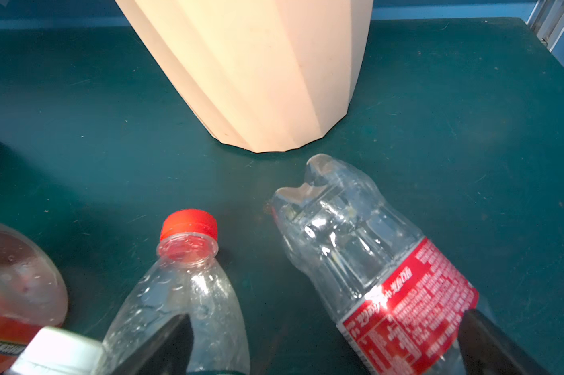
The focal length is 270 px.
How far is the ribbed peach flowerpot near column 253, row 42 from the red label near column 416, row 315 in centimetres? Approx. 14.4 cm
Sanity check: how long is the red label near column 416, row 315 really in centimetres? Approx. 5.5 cm
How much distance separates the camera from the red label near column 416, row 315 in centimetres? Approx. 10.5 cm
